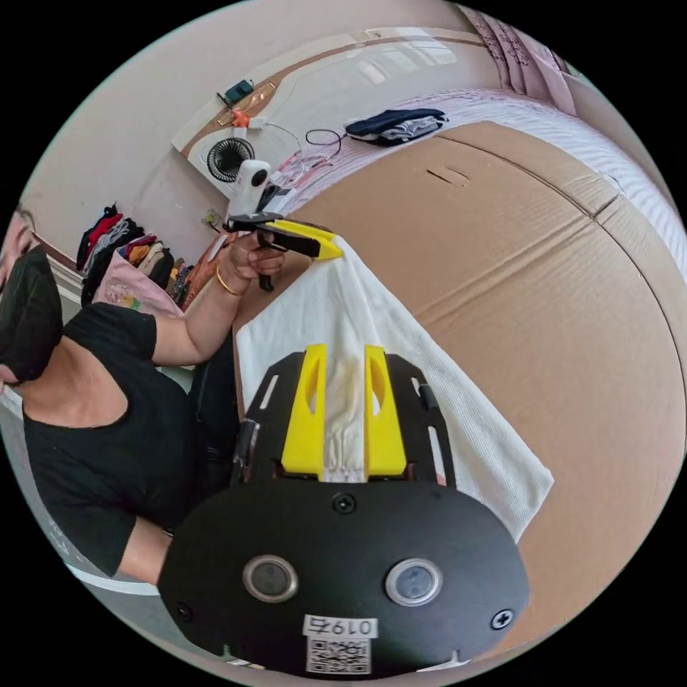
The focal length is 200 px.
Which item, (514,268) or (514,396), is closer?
(514,396)

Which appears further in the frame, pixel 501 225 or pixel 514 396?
pixel 501 225

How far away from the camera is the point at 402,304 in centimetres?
33.2

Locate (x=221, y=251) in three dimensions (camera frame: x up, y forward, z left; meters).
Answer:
(0.681, 1.118, 0.824)

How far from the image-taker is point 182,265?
1.533m

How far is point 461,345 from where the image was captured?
274mm

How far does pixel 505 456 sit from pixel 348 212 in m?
0.660

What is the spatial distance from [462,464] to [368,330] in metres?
0.240

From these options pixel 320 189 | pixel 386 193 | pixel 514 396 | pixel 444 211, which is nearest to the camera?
pixel 514 396

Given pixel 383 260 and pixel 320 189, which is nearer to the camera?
pixel 383 260

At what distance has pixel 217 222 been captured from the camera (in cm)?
139.5

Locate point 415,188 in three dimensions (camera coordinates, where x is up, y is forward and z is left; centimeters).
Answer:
(45.0, 42.5, -20.2)

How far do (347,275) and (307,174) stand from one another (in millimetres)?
953

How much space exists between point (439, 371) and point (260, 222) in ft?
1.416

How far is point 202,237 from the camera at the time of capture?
1.496 metres

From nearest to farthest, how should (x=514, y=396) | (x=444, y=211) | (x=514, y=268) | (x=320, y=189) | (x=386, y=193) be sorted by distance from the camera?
(x=514, y=396)
(x=514, y=268)
(x=444, y=211)
(x=386, y=193)
(x=320, y=189)

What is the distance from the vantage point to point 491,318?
26.2cm

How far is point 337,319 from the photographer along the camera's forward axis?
0.354 m

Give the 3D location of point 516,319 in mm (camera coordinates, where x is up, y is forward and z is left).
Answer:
(50, 240, -270)

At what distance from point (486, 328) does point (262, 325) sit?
1.572 feet

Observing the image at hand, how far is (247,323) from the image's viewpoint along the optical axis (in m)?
0.562

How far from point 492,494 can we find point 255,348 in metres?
0.538

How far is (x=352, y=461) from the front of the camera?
0.814ft
